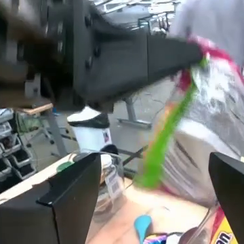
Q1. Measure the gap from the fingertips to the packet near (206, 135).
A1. 35 mm in a straight line.

